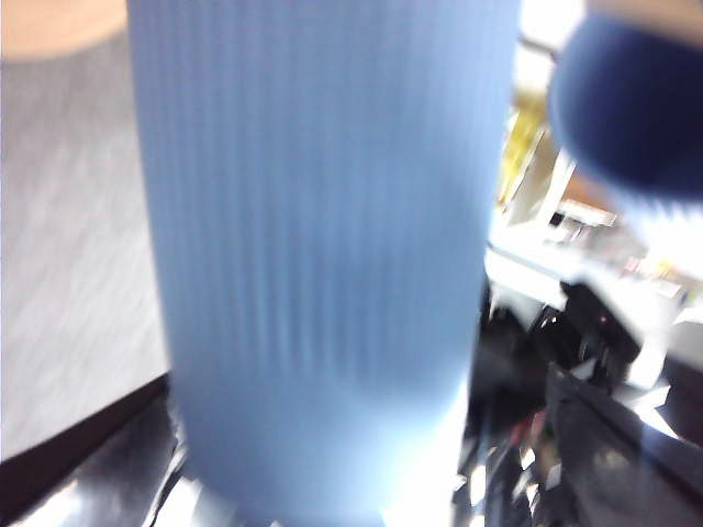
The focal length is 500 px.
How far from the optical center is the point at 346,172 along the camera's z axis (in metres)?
0.06

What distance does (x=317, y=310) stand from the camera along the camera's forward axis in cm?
7.0

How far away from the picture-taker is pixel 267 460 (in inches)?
3.21

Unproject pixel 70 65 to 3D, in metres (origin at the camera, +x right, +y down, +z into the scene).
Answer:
(-0.110, -0.074, 0.188)

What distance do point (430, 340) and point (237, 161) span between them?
0.130 feet

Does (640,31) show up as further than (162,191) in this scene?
Yes

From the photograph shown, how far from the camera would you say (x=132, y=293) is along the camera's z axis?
0.922 ft

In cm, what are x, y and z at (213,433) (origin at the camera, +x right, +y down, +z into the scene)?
(-2.6, 2.9, 8.4)

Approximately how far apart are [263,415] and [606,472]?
0.06 m

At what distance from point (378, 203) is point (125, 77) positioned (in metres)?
0.20

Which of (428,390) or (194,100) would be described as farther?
(428,390)

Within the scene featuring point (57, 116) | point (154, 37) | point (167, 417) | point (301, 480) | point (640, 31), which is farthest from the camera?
point (57, 116)

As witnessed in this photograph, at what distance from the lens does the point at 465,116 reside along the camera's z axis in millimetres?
65

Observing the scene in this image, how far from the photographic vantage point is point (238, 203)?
0.212 feet

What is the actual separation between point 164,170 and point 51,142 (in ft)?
0.53

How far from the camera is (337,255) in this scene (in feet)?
0.22

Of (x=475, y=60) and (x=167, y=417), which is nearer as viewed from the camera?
(x=475, y=60)

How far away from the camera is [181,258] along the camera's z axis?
0.236 feet

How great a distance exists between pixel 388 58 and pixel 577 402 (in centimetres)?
8.1

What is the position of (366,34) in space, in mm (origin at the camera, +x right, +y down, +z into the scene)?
(0, -26, 57)

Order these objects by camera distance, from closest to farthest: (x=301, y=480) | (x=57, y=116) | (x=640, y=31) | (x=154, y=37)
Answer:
1. (x=154, y=37)
2. (x=301, y=480)
3. (x=640, y=31)
4. (x=57, y=116)

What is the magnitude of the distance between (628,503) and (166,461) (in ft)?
0.30

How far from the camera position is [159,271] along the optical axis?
78 millimetres
